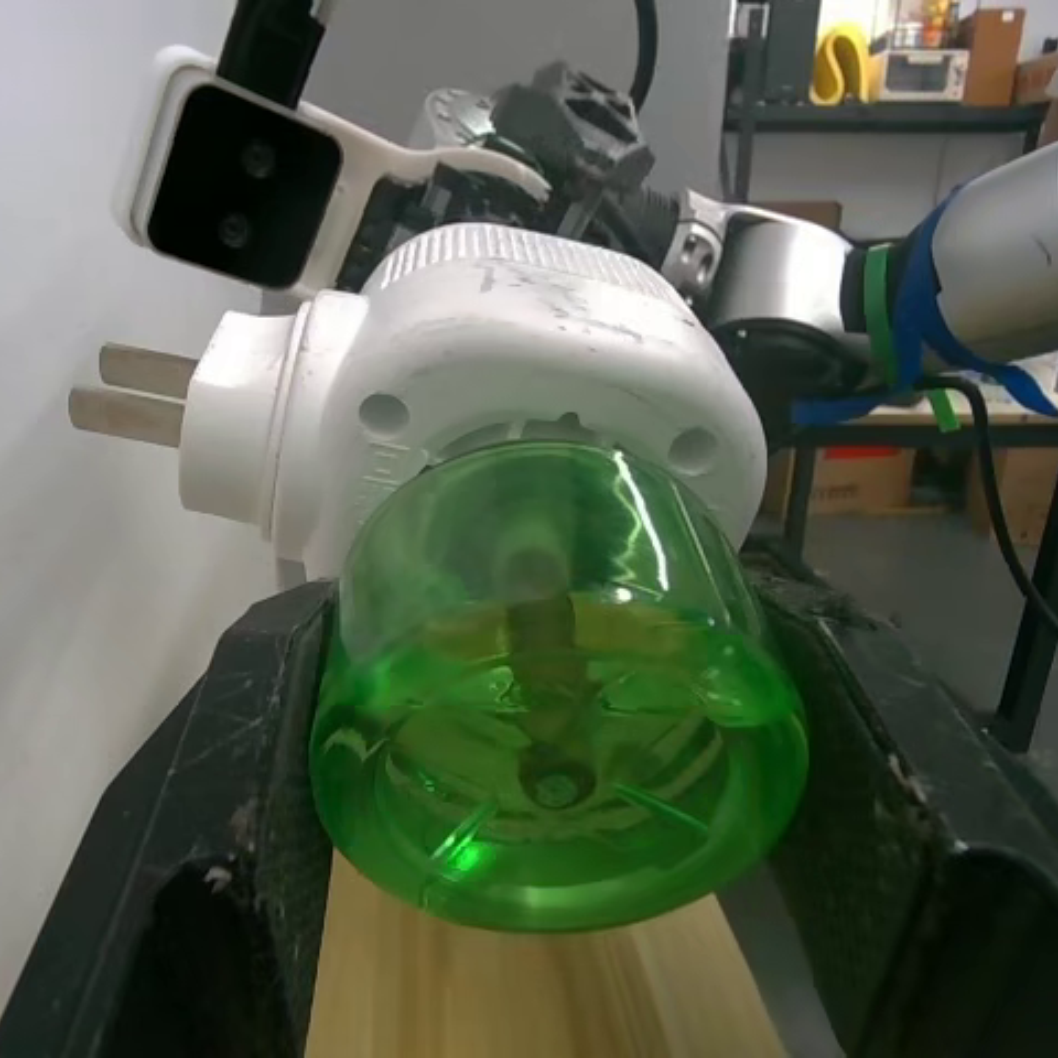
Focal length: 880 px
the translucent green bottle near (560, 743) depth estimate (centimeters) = 7
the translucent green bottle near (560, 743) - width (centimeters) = 4
